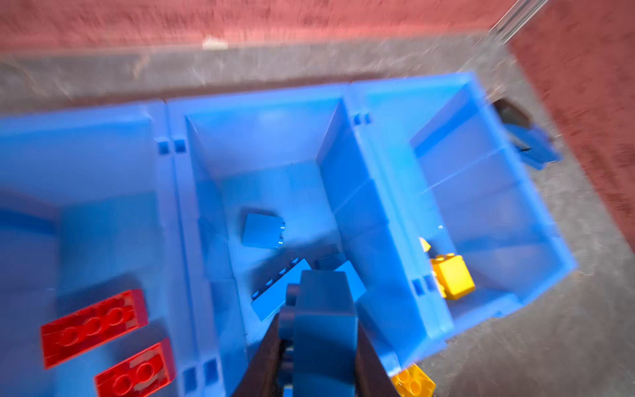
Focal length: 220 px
Q: remaining fingertip advance to the loose blue bricks seen at (262, 230) (mm)? Reply in plain English.
A: 137 millimetres along the approach axis.
Q: left or right of the jaws: the loose blue bricks seen at (262, 230)
Reply in plain English.
A: It's left for the loose blue bricks seen at (262, 230).
